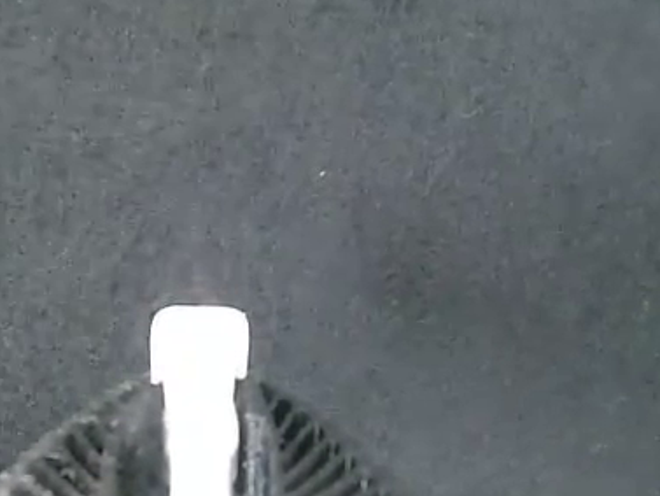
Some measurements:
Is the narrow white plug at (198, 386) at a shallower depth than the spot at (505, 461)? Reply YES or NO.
YES
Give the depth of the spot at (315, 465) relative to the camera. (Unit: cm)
11 centimetres, roughly.
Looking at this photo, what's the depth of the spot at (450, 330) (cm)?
I'd estimate 20 centimetres.
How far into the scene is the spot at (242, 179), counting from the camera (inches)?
The camera is 8 inches from the spot at (242, 179).
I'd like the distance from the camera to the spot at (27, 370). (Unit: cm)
Somewhere near 19 centimetres.
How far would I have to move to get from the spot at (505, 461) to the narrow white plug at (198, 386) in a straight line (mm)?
About 112 millimetres, straight-line.
